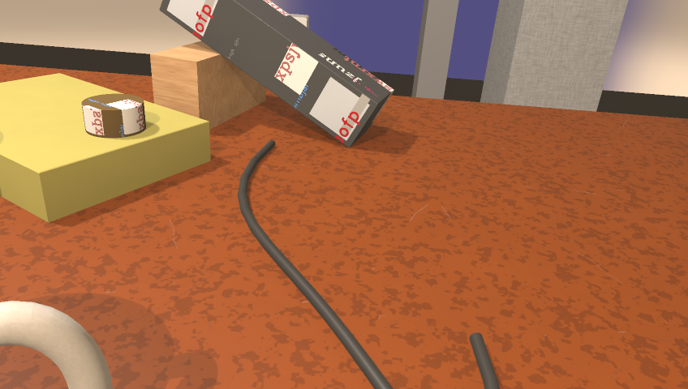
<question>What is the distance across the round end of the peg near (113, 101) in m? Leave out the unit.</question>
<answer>0.039</answer>
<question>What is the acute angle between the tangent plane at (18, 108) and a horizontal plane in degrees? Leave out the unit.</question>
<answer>0</answer>
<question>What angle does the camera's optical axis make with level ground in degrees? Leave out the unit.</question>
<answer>26</answer>
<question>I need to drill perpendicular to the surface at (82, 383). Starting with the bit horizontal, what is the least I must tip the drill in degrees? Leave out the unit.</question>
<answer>2</answer>
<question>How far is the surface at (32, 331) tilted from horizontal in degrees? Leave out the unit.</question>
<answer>69</answer>
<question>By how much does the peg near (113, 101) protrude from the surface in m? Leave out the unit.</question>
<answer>0.019</answer>
